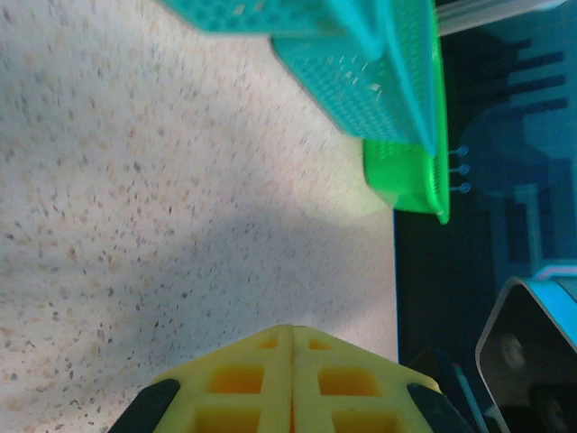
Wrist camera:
**Question:** camera to the teal basket walls at pixel (361, 54) distance pls
No need to be exact.
**Answer:** approximately 18 cm

**Question:** Which of these two is further from the camera: the green basket at pixel (406, 172), point (231, 338)?
**Answer:** the green basket at pixel (406, 172)

**Question:** When you look at this picture and think about how far things are from the camera, which would you say is nearer, point (292, 227) or point (208, 213)?
**Answer:** point (208, 213)

**Question:** Is point (407, 84) in excess of 20 cm from the lens?
**Answer:** yep

**Question:** which is deeper point (419, 270) or point (245, 188)
**Answer:** point (419, 270)

**Question:** Can you measure the teal basket walls at pixel (361, 54) to point (231, 338)? No need to be exact.
**Answer:** approximately 19 cm

**Question:** Compute the depth of point (85, 324) in camera coordinates. No need to be exact.
**Answer:** approximately 15 cm

**Question:** What distance separates the green basket at pixel (406, 172) from point (292, 227)? No need to be exact.
**Answer:** approximately 23 cm

